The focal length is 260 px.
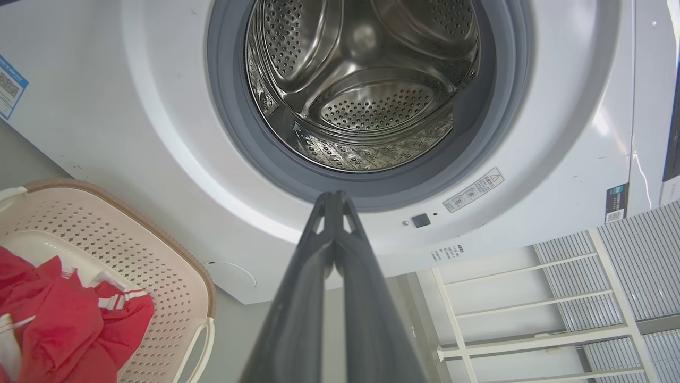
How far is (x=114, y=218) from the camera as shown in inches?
14.30

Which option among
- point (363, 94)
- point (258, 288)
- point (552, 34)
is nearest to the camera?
point (552, 34)

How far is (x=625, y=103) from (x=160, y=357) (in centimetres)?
66.7

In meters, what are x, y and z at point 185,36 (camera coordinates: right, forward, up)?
(-0.168, 0.277, 0.160)

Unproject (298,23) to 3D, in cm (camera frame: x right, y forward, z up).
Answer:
(-10.1, 62.6, 38.7)

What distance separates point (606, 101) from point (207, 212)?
52.1 centimetres

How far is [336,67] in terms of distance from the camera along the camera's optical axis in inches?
26.79

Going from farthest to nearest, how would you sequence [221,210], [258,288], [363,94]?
1. [363,94]
2. [258,288]
3. [221,210]

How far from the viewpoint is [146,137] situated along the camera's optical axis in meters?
0.339

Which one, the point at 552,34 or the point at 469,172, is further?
the point at 469,172

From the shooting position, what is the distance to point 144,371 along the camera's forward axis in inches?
14.43

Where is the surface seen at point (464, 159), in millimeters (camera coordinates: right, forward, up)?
(154, 324, 30)

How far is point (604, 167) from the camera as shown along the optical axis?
290mm

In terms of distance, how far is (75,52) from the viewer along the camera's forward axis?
0.918 ft

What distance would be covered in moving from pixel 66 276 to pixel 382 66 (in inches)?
29.16

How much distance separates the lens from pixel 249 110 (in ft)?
1.232

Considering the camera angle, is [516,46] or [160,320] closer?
[516,46]

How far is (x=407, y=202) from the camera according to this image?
376 millimetres

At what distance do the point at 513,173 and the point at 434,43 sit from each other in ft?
1.379

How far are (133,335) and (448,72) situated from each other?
82.8 centimetres

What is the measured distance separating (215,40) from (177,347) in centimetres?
43.1

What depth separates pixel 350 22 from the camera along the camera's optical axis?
603mm

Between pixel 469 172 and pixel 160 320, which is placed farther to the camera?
pixel 160 320
